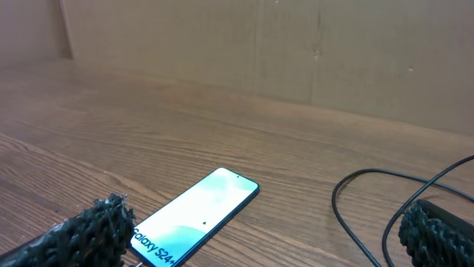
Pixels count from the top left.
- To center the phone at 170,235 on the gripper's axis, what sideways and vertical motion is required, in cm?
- Left: 11.2 cm; down: 17.8 cm.
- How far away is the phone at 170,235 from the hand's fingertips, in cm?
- About 25.7 cm.
